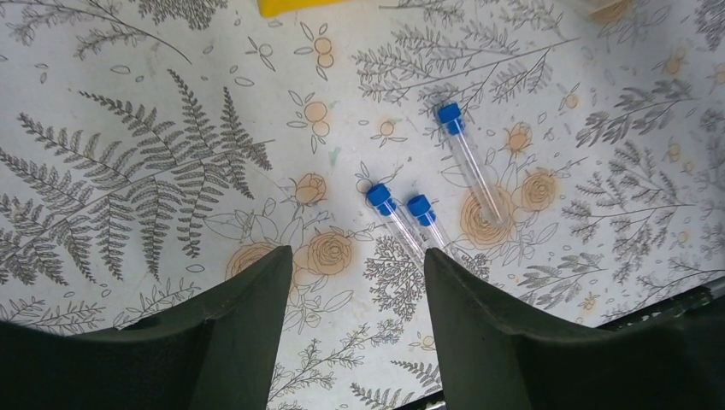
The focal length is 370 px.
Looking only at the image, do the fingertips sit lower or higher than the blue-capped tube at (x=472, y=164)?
lower

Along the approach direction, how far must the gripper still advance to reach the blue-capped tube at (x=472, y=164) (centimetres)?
9.1

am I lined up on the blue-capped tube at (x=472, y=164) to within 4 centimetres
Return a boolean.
false

